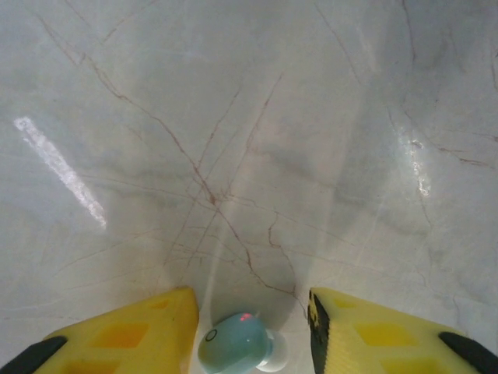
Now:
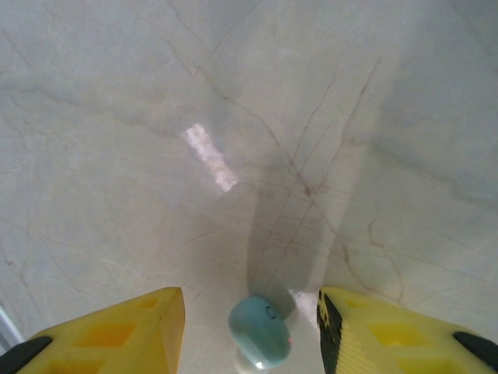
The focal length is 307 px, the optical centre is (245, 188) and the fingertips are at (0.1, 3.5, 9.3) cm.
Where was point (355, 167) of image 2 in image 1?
[258, 175]
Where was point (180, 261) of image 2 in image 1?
[59, 288]
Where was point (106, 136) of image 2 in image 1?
out of view
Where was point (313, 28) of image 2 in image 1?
[220, 34]
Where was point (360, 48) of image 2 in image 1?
[265, 62]
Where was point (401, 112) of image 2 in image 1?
[298, 126]
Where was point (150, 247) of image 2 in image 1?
[10, 278]
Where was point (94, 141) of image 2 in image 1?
out of view
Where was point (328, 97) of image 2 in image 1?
[234, 106]
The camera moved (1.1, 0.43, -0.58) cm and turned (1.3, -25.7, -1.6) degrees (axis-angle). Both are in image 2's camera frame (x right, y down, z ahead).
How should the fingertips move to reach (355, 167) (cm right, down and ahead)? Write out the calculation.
Match in image 1: (258, 175)
Lens distortion: small
Corrected for the turn = (258, 175) rotated by (-1.3, 25.7, 1.6) degrees = (409, 183)
Shift in x = 409 - 355 = 54 px
Pixels from centre = 409 - 245 = 164 px
Depth = (focal length * move right - pixels from centre * move ahead) / shift = (307 * 1.1 - 164 * (-0.58)) / 54 = (337.7 - (-95.12)) / 54 = 432.82 / 54 = 8.0 cm
Right of the camera = (x - centre x) * depth / focal length = (355 - 245) * 8.0 / 307 = 2.9 cm
Down from the camera = (y - centre y) * depth / focal length = (167 - 188) * 8.0 / 307 = -0.5 cm
Offset = (right, down, depth) - fingertips = (2.9, -0.5, 8.0) - (0.1, 3.5, 9.3) = (2.8, -4.0, -1.3) cm
Would closing now pinch that exact spot? no
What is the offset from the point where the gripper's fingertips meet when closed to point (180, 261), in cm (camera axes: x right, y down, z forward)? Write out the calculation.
Match in image 1: (59, 288)
Lens distortion: small
Corrected for the turn = (59, 288) rotated by (-1.3, 25.7, 1.6) degrees = (212, 278)
Shift in x = 212 - 180 = 32 px
Pixels from centre = 212 - 245 = -33 px
Depth = (focal length * move right - pixels from centre * move ahead) / shift = (307 * 1.1 - (-33) * (-0.58)) / 32 = (337.7 - 19.14) / 32 = 318.56 / 32 = 10.0 cm
Right of the camera = (x - centre x) * depth / focal length = (180 - 245) * 10.0 / 307 = -2.1 cm
Down from the camera = (y - centre y) * depth / focal length = (261 - 188) * 10.0 / 307 = 2.4 cm
Offset = (right, down, depth) - fingertips = (-2.1, 2.4, 10.0) - (0.1, 3.5, 9.3) = (-2.2, -1.1, 0.7) cm
Would closing now pinch that exact spot? maybe
